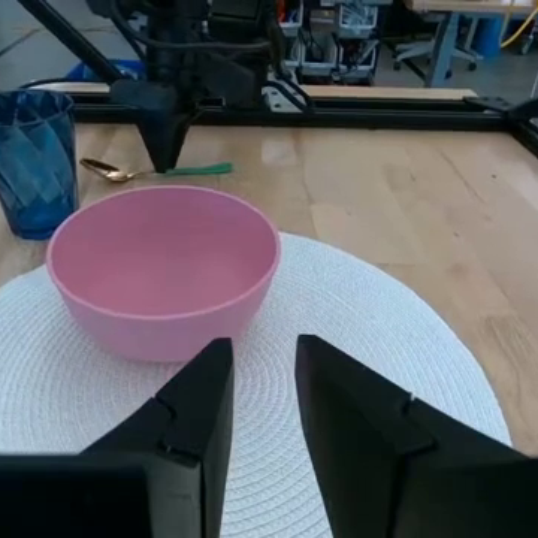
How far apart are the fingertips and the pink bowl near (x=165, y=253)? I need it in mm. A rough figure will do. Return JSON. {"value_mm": 284}
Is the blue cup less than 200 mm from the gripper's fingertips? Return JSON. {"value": false}
